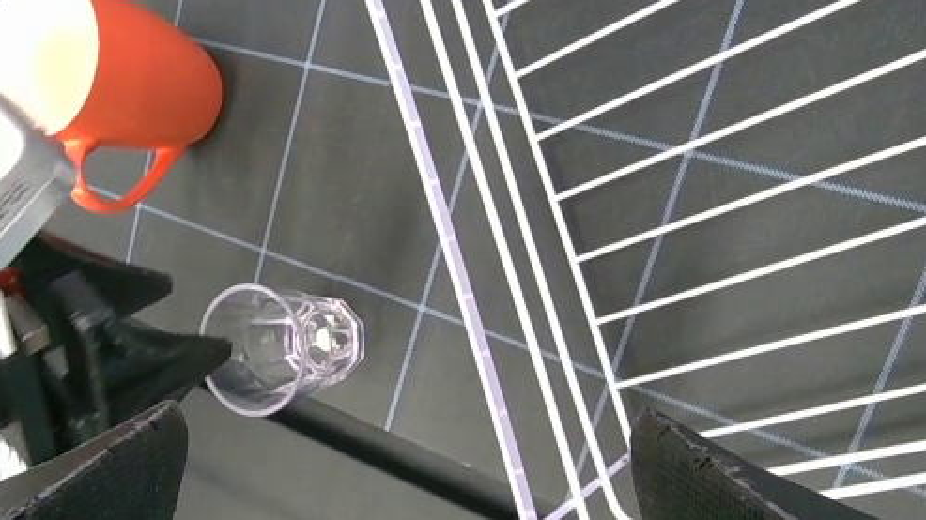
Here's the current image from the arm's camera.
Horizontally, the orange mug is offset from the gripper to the left.
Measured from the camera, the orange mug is 34.4 cm away.
